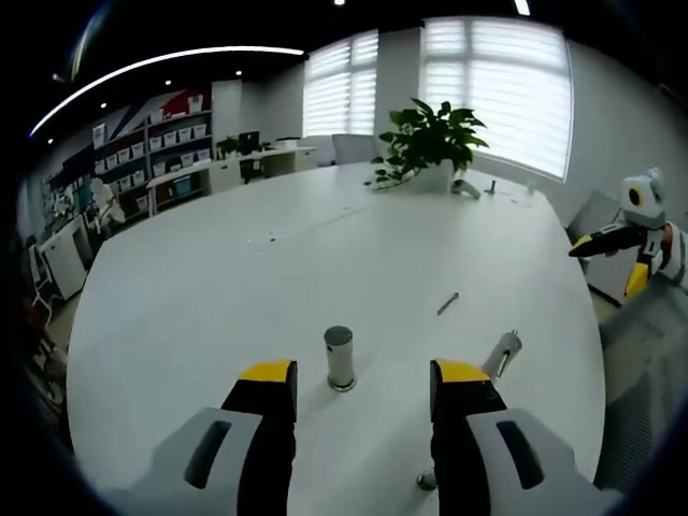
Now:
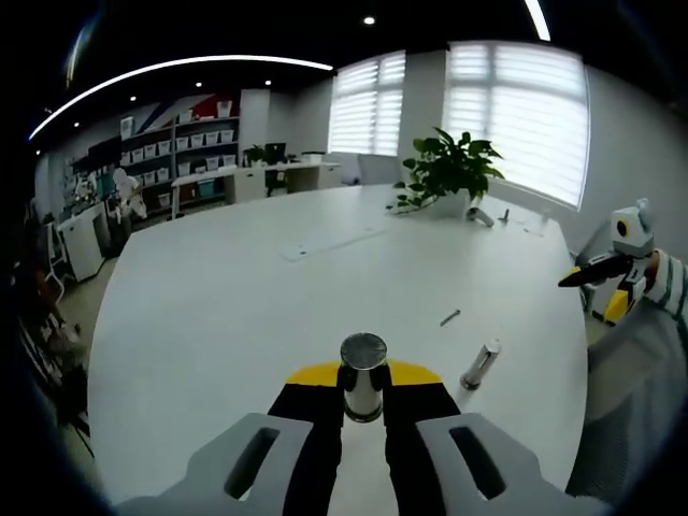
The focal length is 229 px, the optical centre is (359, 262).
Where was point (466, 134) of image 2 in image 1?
[445, 104]
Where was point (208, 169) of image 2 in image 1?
[183, 166]
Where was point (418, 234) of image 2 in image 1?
[401, 210]
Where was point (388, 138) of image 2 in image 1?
[364, 117]
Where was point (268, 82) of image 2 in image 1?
[239, 72]
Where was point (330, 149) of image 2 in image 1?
[305, 134]
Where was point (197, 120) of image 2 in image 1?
[169, 119]
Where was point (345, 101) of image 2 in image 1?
[318, 84]
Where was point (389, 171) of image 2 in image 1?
[366, 150]
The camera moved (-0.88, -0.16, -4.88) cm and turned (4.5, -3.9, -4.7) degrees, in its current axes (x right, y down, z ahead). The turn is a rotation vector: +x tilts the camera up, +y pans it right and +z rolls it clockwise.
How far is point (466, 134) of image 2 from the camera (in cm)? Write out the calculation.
Same point in image 1: (445, 104)
Lens distortion: too large to triangulate
Depth: about 74.3 cm
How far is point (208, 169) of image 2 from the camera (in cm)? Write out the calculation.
Same point in image 1: (183, 166)
Lens distortion: too large to triangulate
Depth: about 370.9 cm
